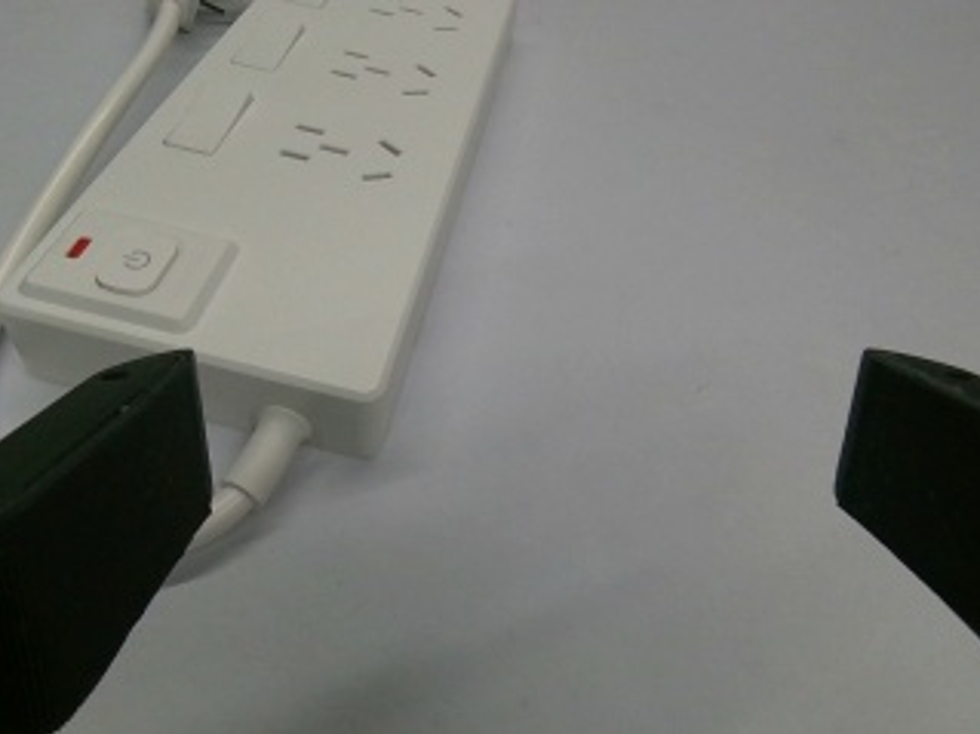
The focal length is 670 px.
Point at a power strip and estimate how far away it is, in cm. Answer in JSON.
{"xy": [241, 247], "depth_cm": 16.0}
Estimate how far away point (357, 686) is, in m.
0.130
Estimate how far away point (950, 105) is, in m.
0.307
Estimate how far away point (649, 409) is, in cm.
17.9
